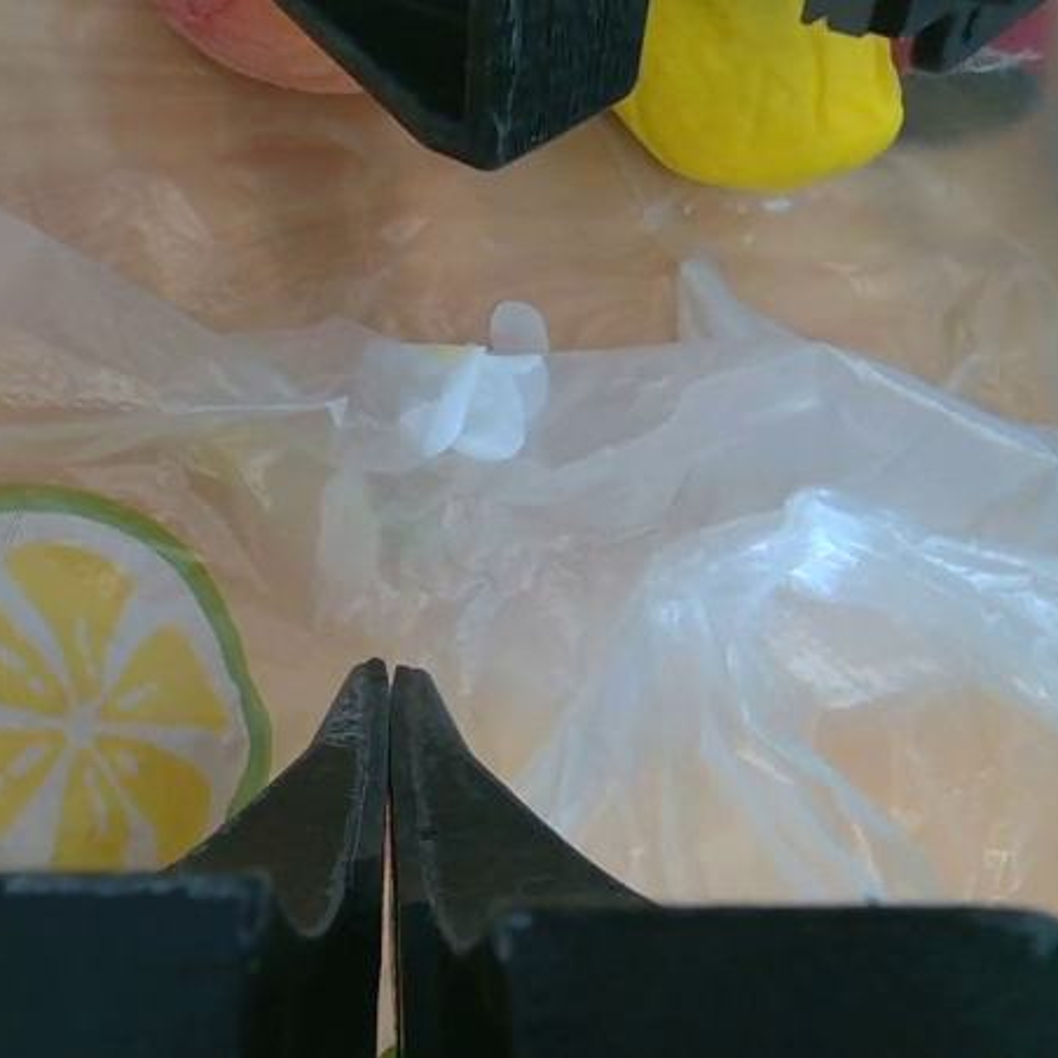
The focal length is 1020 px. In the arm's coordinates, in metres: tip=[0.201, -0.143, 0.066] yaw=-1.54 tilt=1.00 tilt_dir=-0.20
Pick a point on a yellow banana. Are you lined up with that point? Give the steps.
Yellow banana: at (764, 97)
Going straight down, the gripper lands at: (299, 677)
Gap right in the picture ~ 0.086 m
Gap up in the picture ~ 0.118 m
Picture right, in the arm's axes = (cos(yaw), sin(yaw)) = (cos(-1.54), sin(-1.54)) = (0.031, -1.000)
Picture up, in the arm's axes = (-sin(yaw), cos(yaw)) = (1.000, 0.031)
Move = gap right * picture right + gap up * picture up = 0.086 * (0.031, -1.000) + 0.118 * (1.000, 0.031) = (0.121, -0.082) m
Goal = tip + move = (0.201, -0.143) + (0.121, -0.082) = (0.322, -0.225) m
Distance to move = sqrt(0.121**2 + (-0.082)**2) = 0.146 m
Lined up (within 0.02 m)? 0.146 >= 0.02, so no
